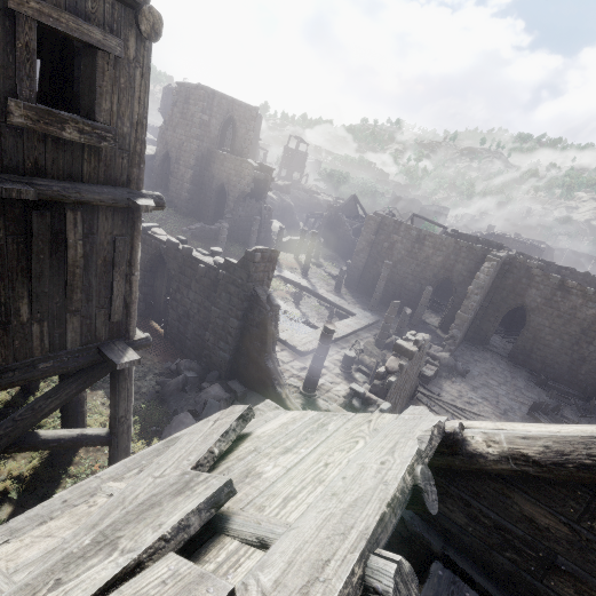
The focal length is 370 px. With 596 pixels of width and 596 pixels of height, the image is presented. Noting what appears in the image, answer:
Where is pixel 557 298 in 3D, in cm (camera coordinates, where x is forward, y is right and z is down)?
(2364, 1713, -1)

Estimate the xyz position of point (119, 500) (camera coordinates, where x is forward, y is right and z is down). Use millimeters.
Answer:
(2499, -1192, 1355)

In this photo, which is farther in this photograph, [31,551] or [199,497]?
[31,551]

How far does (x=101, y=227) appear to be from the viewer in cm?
591

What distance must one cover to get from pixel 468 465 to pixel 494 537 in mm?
703

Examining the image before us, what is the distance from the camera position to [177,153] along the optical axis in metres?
32.7

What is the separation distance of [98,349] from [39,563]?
5.04 m

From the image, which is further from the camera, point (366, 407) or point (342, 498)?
point (366, 407)

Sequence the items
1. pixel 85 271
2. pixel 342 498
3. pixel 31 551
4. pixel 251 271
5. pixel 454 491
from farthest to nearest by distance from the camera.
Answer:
pixel 251 271 → pixel 85 271 → pixel 454 491 → pixel 31 551 → pixel 342 498

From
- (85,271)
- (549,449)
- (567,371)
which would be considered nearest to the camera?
(549,449)

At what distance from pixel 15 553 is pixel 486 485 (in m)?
3.44

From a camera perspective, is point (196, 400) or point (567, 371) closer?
point (196, 400)

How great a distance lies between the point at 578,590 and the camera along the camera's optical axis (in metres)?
2.79

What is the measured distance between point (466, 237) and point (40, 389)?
3516 centimetres

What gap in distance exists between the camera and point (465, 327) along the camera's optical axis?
23.6 meters

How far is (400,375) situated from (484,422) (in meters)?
10.1

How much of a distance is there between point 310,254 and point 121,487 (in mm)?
28762

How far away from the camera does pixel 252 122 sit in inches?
1343

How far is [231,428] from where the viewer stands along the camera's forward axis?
11.1 feet

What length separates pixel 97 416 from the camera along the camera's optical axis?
1060 cm

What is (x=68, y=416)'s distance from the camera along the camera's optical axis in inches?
365

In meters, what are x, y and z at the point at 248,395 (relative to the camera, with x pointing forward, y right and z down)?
(12.89, -1.70, 3.39)

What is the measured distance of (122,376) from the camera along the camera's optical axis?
24.2ft
